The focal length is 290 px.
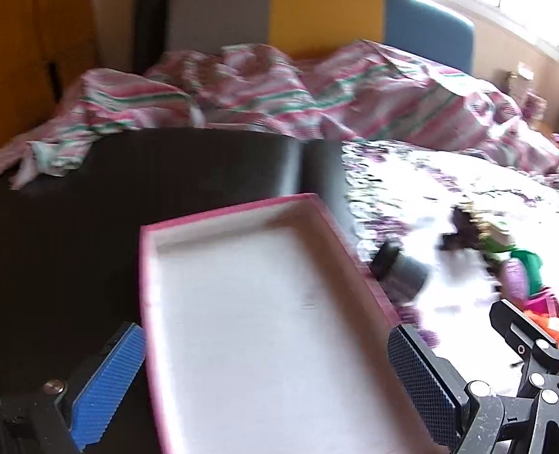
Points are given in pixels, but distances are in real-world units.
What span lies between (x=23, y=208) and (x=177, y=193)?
0.966 feet

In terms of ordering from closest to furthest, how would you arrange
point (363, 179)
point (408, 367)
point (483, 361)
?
point (408, 367) < point (483, 361) < point (363, 179)

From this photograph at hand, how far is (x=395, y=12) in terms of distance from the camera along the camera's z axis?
2.428ft

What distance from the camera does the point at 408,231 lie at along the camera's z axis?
34.7cm

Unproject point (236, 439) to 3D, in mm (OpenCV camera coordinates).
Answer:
(-30, 157, 172)

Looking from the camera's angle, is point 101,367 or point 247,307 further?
point 247,307

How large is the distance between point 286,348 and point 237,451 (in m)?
0.097

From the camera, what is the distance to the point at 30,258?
284 mm

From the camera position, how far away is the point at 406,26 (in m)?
0.758

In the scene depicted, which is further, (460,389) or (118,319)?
(118,319)

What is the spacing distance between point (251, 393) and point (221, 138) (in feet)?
1.379

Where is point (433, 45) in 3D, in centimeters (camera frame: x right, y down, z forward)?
(54.7, -64.2, 77.6)

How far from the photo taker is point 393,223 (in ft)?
1.159

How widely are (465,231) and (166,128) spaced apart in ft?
1.790

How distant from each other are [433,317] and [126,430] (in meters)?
0.303

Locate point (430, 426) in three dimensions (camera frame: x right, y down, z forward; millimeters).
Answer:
(47, 60, 65)

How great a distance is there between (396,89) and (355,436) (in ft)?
2.323

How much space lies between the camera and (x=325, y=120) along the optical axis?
0.644 m

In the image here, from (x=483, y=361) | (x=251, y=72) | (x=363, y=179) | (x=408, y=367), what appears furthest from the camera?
(x=251, y=72)

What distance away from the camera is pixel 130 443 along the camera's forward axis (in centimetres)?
16.2

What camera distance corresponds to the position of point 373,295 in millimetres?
247

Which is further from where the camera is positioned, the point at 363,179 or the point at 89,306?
the point at 363,179

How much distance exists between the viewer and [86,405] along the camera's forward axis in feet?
0.183
